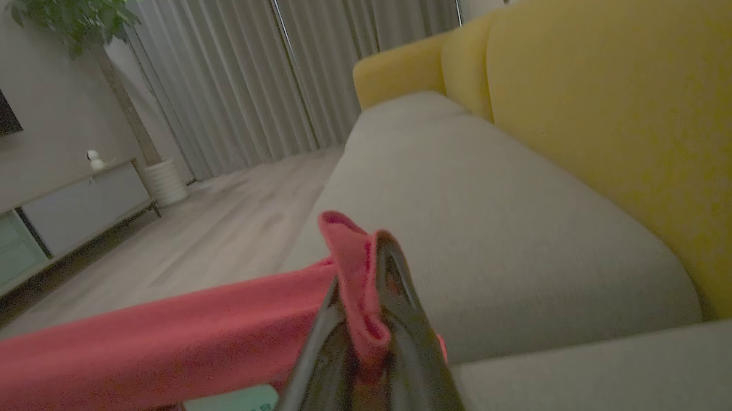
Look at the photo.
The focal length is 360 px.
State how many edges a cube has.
Twelve edges

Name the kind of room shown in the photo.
A living room

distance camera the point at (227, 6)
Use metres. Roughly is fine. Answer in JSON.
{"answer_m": 3.2}

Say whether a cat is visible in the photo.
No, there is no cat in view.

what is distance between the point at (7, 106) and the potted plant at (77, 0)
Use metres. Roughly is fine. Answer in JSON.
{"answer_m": 0.9}

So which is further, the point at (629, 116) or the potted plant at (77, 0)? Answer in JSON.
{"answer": "potted plant"}

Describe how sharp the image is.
Soft and slightly blurry

